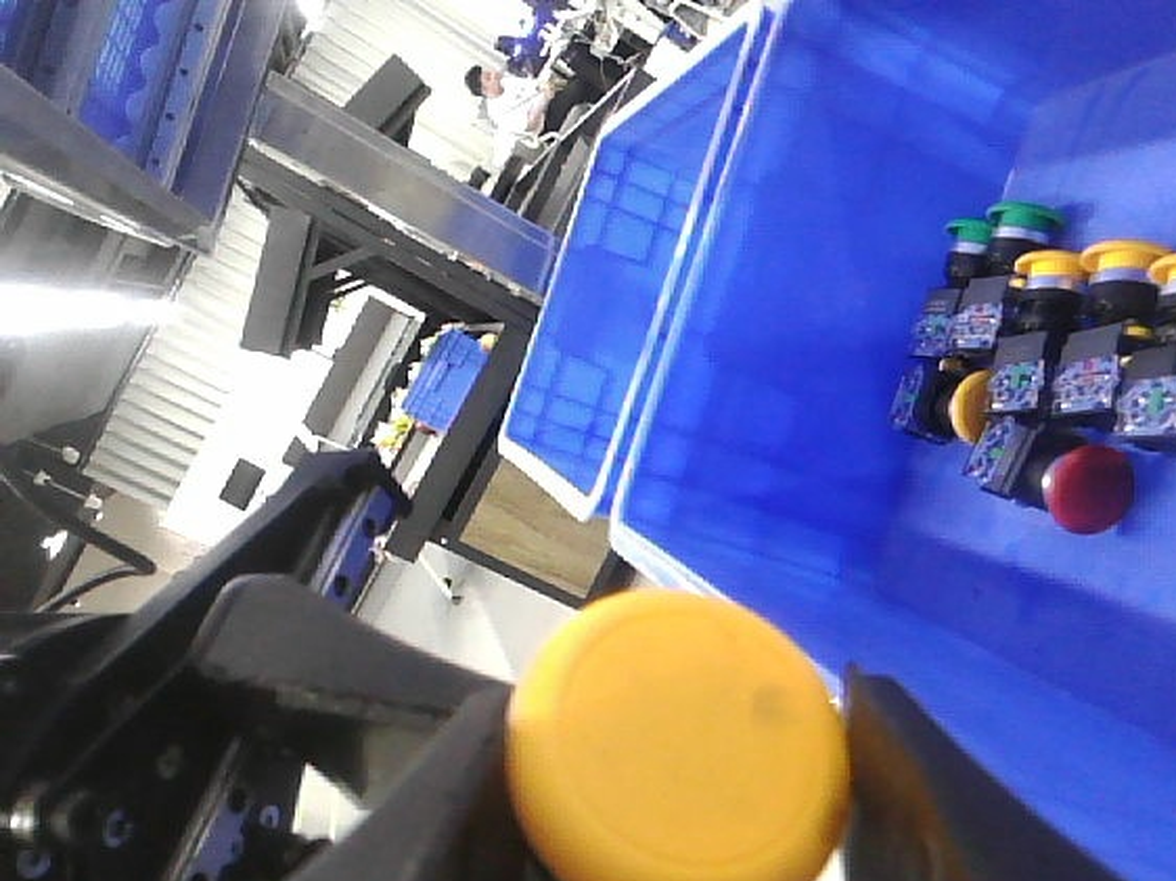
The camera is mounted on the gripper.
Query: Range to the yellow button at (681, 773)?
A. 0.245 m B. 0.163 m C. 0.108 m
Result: C.
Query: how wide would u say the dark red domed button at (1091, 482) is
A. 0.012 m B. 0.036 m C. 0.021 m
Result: B.
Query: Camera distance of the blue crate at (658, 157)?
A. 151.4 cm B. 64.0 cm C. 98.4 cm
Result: C.
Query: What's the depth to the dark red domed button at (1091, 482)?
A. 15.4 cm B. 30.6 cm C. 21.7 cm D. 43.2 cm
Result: D.
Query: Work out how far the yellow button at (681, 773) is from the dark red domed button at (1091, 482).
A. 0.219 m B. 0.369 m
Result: B.
